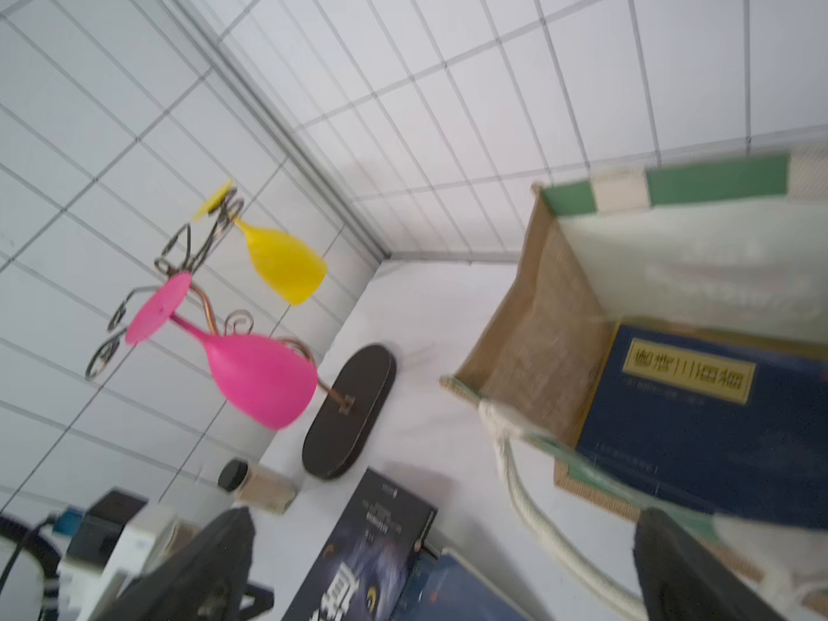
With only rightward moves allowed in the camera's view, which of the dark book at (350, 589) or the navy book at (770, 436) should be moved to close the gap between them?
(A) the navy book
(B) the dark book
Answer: (B) the dark book
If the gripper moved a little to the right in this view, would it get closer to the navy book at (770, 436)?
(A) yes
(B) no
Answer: (A) yes
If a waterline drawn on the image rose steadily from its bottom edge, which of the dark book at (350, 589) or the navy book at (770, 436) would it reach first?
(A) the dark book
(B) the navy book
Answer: (A) the dark book
